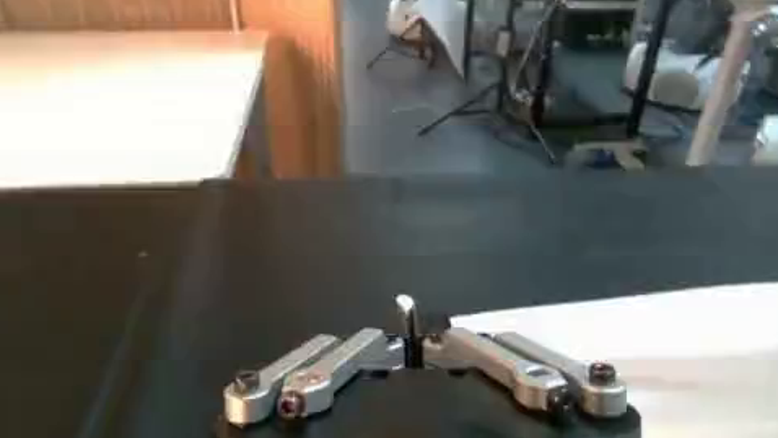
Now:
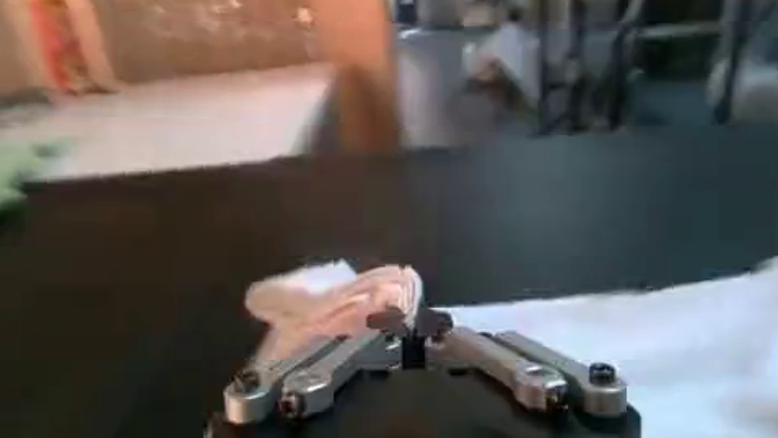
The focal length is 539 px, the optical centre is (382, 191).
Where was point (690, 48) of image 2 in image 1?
[610, 23]
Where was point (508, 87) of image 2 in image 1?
[432, 47]
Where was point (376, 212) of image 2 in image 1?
[341, 279]
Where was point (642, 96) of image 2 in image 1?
[561, 69]
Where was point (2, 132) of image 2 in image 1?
out of view
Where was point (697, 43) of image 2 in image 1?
[615, 18]
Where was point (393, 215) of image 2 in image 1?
[363, 286]
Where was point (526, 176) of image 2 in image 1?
[517, 232]
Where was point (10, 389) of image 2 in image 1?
out of view
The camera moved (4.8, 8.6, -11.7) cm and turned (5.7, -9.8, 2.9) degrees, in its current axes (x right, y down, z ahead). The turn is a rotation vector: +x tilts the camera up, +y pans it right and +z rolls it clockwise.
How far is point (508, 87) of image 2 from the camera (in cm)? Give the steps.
Match in image 1: (432, 47)
Lens distortion: small
With the camera's turn undone = (432, 47) rotated by (-5.7, 9.8, -2.9) degrees = (519, 95)
Parallax in x = 519 - 508 = 11 px
Pixels from centre = 519 - 382 = 137 px
Depth = (focal length * move right - pixels from centre * move ahead) / parallax = (539 * 4.8 - 137 * (-11.7)) / 11 = (2587.2 - (-1602.9)) / 11 = 4190.1 / 11 = 380.9 cm
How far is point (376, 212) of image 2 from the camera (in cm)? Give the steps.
Match in image 1: (341, 279)
Lens distortion: small
With the camera's turn undone = (341, 279) rotated by (-5.7, 9.8, -2.9) degrees = (440, 335)
Parallax in y = 335 - 212 = 123 px
Pixels from centre = 335 - 191 = 144 px
Depth = (focal length * move down - pixels from centre * move ahead) / parallax = (539 * 8.6 - 144 * (-11.7)) / 123 = (4635.4 - (-1684.8)) / 123 = 6320.2 / 123 = 51.4 cm
